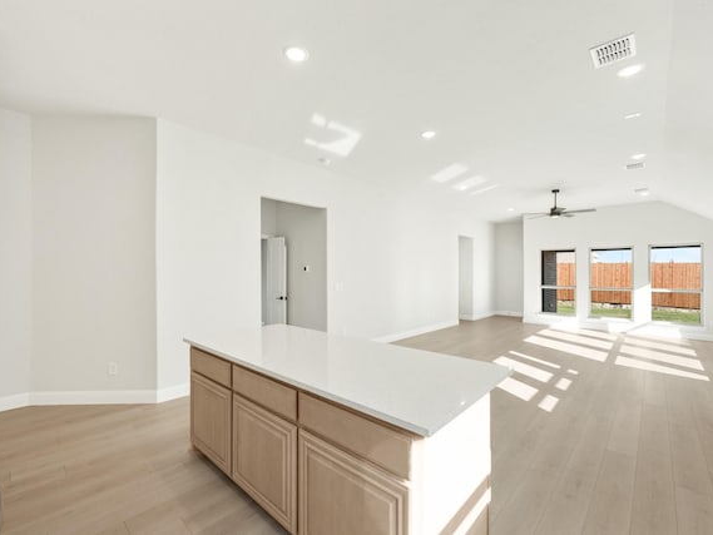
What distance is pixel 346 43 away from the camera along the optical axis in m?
2.43

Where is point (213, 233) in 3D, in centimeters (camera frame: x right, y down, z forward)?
(-161, -38, 409)

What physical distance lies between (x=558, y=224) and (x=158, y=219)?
860cm

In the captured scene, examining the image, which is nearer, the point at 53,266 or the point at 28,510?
the point at 28,510

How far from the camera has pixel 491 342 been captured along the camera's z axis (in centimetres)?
664

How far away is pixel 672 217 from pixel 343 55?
26.6ft

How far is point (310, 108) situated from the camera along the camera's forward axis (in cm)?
342

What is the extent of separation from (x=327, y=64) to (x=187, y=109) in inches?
63.1

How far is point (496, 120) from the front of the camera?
358cm

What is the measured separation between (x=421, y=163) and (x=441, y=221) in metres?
3.23

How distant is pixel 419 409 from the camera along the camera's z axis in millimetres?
1310

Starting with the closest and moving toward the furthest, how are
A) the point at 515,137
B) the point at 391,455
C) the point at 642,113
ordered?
1. the point at 391,455
2. the point at 642,113
3. the point at 515,137

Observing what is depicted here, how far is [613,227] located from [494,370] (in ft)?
26.6

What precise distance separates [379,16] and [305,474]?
2513 millimetres

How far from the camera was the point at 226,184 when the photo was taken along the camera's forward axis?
422cm

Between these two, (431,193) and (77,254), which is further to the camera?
(431,193)

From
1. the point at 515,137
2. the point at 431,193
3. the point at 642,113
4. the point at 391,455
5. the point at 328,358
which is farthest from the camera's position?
the point at 431,193

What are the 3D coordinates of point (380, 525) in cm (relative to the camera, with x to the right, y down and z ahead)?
(9, 94, 132)

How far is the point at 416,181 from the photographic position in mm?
5963

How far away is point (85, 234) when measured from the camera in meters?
3.60

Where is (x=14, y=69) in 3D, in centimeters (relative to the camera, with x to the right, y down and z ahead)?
(-263, -152, 279)

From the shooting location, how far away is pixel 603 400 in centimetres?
369
